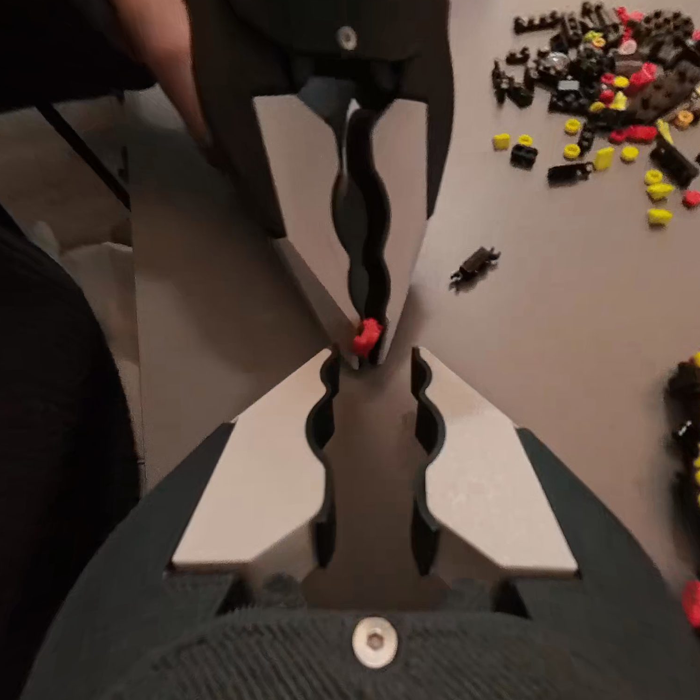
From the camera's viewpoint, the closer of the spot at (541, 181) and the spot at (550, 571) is the spot at (550, 571).
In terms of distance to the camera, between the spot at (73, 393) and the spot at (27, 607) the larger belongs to the spot at (73, 393).
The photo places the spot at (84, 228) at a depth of 1.227 meters.
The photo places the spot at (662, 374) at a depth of 0.158 meters.
